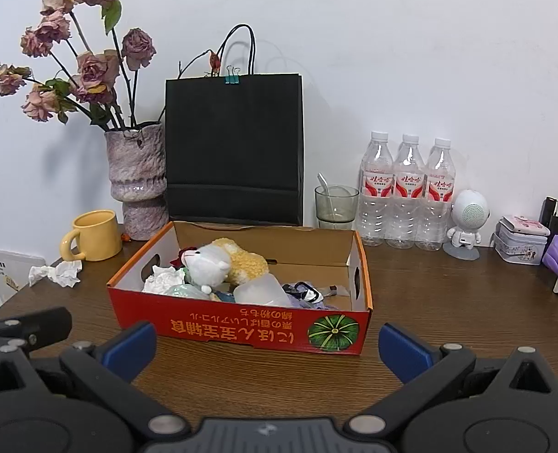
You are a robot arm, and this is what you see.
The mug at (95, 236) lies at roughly 23 in from the camera.
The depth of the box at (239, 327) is 15 in.
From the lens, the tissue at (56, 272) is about 21 in away.
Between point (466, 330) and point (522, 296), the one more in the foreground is point (466, 330).
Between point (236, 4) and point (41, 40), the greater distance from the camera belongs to point (236, 4).
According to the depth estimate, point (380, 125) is 25 in from the camera.
